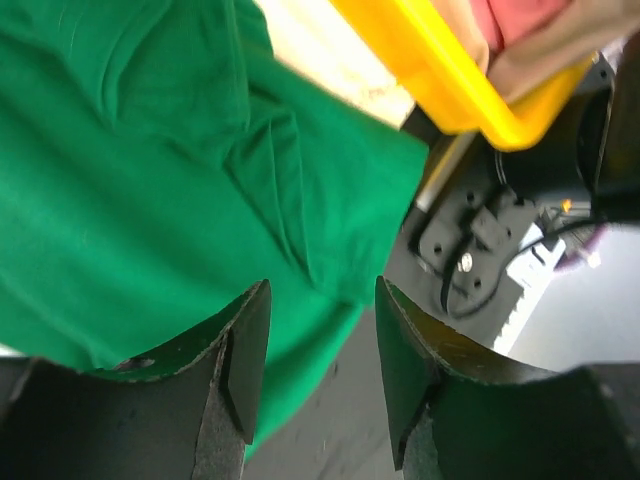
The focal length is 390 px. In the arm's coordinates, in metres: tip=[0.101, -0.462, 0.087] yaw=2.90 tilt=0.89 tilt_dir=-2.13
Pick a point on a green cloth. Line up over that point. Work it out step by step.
Green cloth: at (178, 172)
Where the gripper would land: (280, 272)
Offset right in the picture ≈ -0.051 m
Offset up in the picture ≈ 0.050 m
Picture right, in the arm's axes = (cos(yaw), sin(yaw)) = (cos(2.90), sin(2.90)) = (-0.971, 0.239)
Picture up, in the arm's axes = (-sin(yaw), cos(yaw)) = (-0.239, -0.971)
Move = offset right · picture right + offset up · picture up = -0.051 · (-0.971, 0.239) + 0.050 · (-0.239, -0.971) = (0.038, -0.061) m
Goal = tip + move = (0.101, -0.462) + (0.038, -0.061) = (0.139, -0.523) m
Distance to move = √(0.038² + (-0.061)²) = 0.072 m
Lined up to begin with (within 0.02 m)? 0.072 ≥ 0.02, so no
